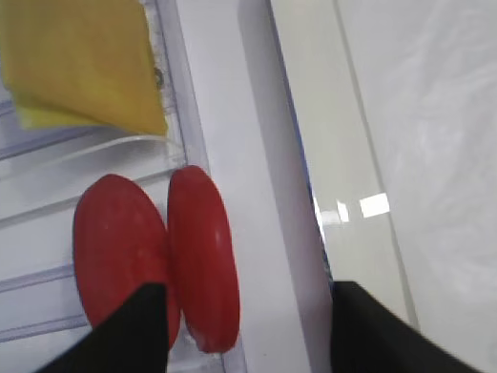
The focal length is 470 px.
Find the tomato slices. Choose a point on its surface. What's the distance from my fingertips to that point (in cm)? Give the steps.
Where the fingertips would meet: at (250, 314), depth ≈ 12.1 cm
Tomato slices: at (199, 256), depth ≈ 18.2 cm
Ahead = object depth − fingertip depth = 18.2 − 12.1 = 6.1 cm
Right of the fingertips ≈ -1.9 cm
Down from the fingertips ≈ -0.9 cm
Straight-line distance = √(ahead² + right² + down²) = √(6.1² + (-1.9)² + (-0.9)²) = 6.5 cm
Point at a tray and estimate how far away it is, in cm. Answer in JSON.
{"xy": [344, 143], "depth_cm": 23.5}
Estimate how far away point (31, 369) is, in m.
0.268
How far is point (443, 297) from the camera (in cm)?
21.4
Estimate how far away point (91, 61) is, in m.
0.216
